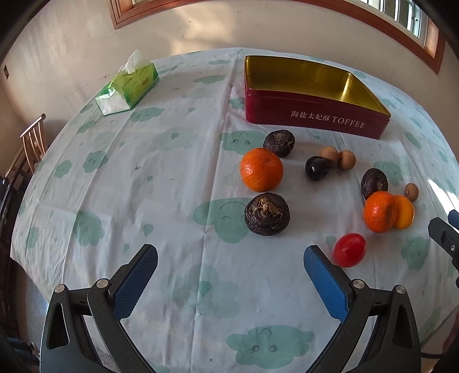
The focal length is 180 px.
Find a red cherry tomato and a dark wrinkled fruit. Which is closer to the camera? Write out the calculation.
Red cherry tomato: pixel (349, 250), depth ≈ 11.2 cm
Dark wrinkled fruit: pixel (266, 214), depth ≈ 13.5 cm
Comparison: 11.2 < 13.5
Closer to the camera: red cherry tomato
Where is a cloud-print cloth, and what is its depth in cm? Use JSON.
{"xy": [230, 299], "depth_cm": 12.4}
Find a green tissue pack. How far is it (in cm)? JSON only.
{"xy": [136, 77], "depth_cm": 26.6}
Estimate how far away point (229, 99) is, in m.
0.261
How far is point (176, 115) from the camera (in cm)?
24.8
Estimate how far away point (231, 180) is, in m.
0.180
